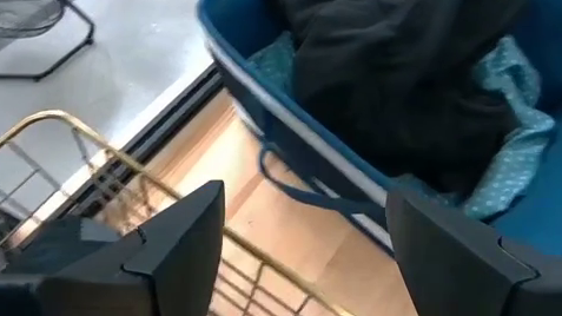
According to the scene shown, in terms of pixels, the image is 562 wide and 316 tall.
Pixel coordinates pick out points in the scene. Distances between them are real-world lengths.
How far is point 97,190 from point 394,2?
28.7cm

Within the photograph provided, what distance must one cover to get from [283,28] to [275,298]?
23.0 cm

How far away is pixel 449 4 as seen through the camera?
294mm

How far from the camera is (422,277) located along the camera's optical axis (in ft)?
0.290

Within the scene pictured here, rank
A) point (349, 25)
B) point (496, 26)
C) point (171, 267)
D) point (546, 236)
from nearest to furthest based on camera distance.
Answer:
point (171, 267) → point (546, 236) → point (349, 25) → point (496, 26)

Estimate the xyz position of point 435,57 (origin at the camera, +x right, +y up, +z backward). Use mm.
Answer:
(119, 78, -294)

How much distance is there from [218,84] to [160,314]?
348mm

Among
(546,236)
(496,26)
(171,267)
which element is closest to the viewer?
(171,267)

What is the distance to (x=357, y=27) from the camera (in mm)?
256

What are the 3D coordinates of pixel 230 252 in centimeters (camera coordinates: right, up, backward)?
(-4.3, -8.0, -32.6)

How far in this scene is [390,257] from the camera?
33.1 centimetres

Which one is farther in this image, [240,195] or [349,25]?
[240,195]

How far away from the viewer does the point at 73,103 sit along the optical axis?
1375 mm

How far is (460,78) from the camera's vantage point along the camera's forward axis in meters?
0.311

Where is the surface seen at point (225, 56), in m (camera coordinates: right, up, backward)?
(-0.039, 0.071, -0.260)

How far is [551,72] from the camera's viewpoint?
1.223 feet

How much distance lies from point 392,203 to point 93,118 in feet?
4.720

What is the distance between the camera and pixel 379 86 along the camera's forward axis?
290 mm

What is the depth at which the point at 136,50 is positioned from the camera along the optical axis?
150.5 centimetres

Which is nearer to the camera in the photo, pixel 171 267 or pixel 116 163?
pixel 171 267

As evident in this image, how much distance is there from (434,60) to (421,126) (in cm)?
5.2

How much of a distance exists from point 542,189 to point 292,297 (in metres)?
0.201
